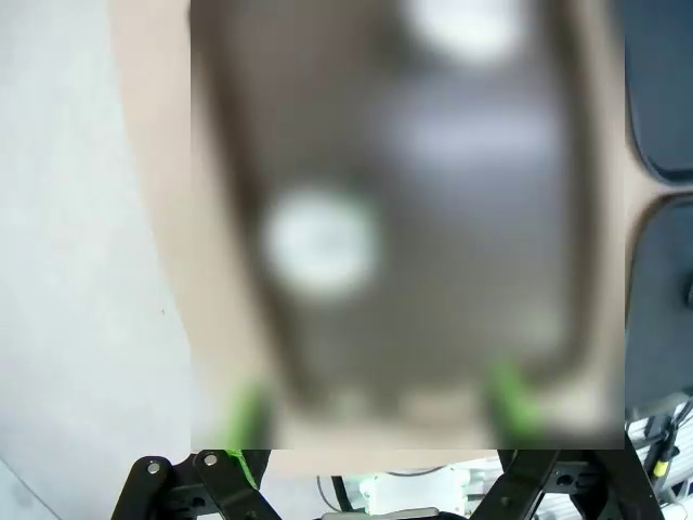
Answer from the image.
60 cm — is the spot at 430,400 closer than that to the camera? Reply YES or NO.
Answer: YES
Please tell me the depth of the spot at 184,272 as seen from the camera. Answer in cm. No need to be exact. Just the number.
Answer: 33
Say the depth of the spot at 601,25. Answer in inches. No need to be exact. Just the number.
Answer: 9
